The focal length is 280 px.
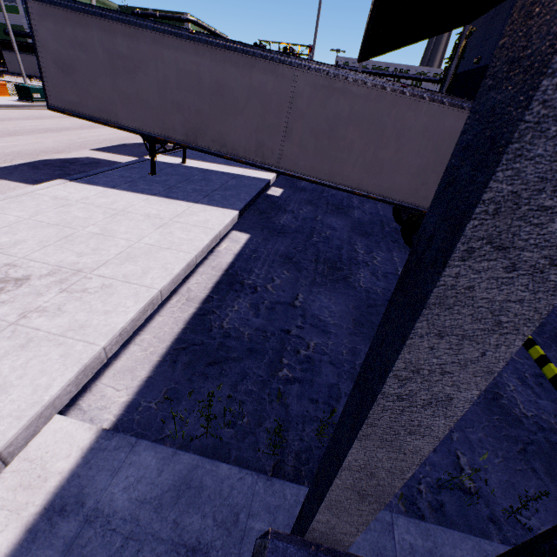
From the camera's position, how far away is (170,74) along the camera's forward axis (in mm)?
7730

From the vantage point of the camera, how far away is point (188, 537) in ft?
7.30

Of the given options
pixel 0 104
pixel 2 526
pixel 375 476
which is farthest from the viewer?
pixel 0 104

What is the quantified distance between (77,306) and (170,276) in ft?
4.45

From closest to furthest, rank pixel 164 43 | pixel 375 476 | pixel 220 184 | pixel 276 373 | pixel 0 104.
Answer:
1. pixel 375 476
2. pixel 276 373
3. pixel 164 43
4. pixel 220 184
5. pixel 0 104

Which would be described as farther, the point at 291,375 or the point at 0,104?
the point at 0,104

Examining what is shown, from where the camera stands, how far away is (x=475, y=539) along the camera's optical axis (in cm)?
244

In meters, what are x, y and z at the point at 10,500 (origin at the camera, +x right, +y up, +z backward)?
(-2.19, -1.82, -2.28)

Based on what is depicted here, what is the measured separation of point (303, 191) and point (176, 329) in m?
9.38

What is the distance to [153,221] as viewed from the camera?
648 centimetres

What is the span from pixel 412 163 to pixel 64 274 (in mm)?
8386

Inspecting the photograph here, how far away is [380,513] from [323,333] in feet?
9.01

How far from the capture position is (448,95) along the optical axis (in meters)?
6.79

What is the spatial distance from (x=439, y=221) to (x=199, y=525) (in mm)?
2897

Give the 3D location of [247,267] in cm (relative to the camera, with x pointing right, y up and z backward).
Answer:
(-70, 25, -635)

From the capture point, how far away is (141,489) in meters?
2.45

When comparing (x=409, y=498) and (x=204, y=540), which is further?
(x=409, y=498)

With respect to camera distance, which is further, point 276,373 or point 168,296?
point 168,296

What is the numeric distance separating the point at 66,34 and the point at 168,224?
6567 millimetres

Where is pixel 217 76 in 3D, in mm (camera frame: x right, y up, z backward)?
(-1658, 5469, -7527)

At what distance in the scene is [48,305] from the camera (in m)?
3.84

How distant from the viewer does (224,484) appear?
2553 mm

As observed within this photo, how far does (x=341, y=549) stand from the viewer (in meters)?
1.62
